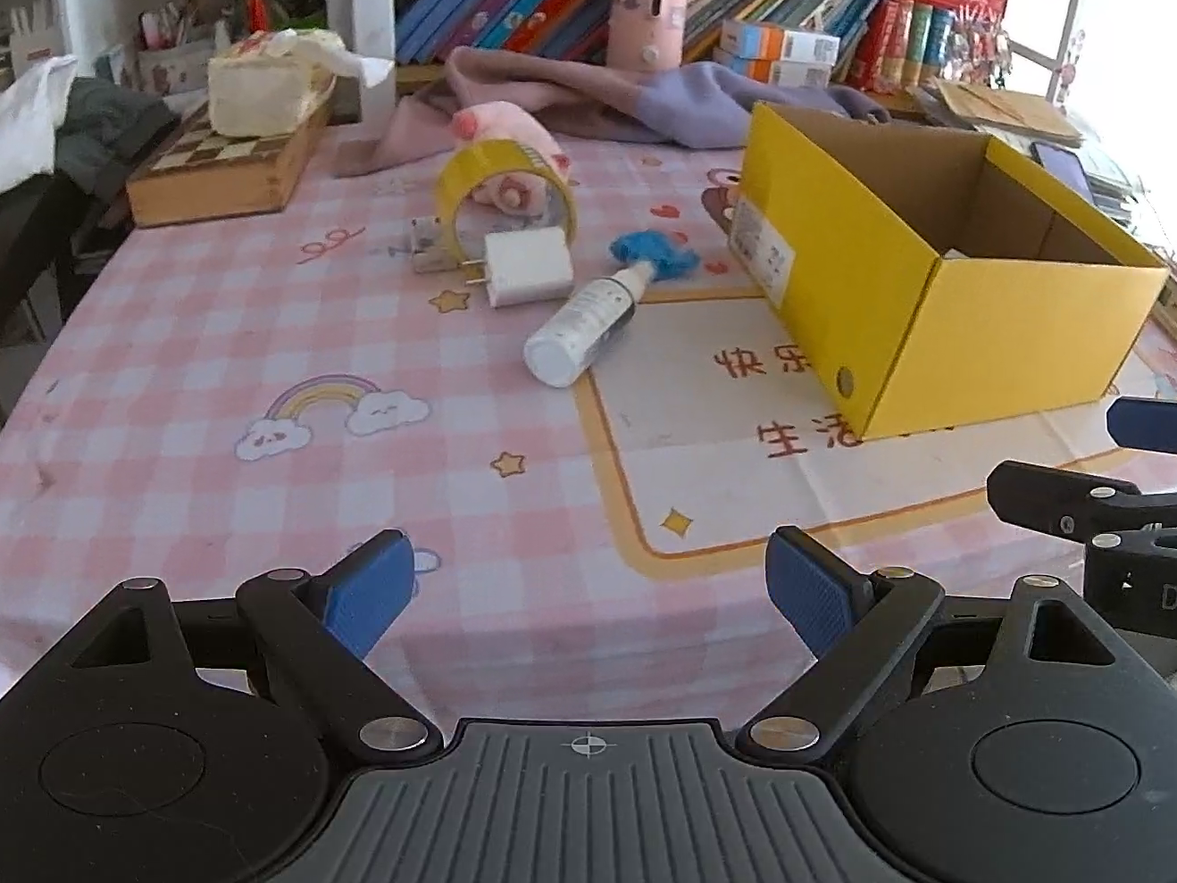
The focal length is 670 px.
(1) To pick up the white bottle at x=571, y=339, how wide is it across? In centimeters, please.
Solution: 3
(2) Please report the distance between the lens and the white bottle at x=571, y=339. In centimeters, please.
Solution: 35
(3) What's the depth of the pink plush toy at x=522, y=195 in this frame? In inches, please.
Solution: 17
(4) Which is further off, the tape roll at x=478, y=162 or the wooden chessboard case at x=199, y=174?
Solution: wooden chessboard case
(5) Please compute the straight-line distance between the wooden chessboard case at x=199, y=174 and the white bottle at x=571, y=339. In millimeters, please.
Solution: 361
